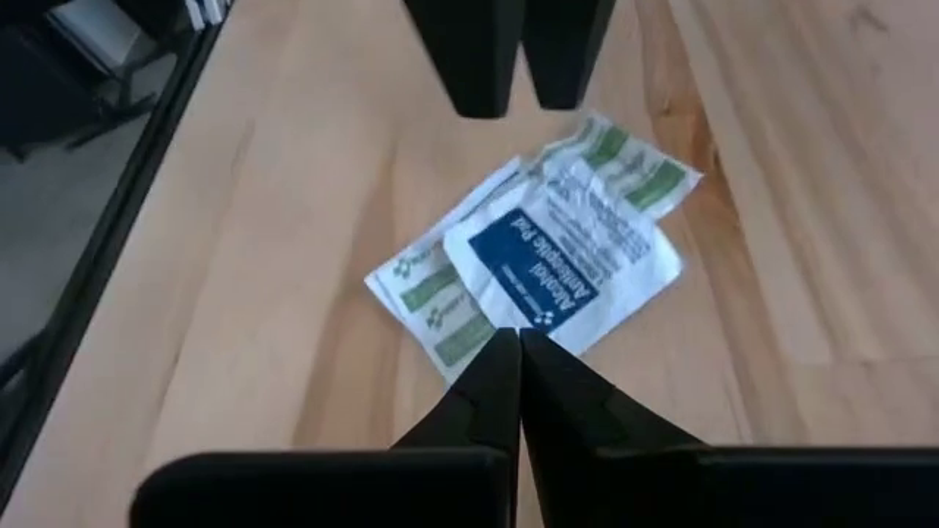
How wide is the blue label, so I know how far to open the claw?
0.018 metres
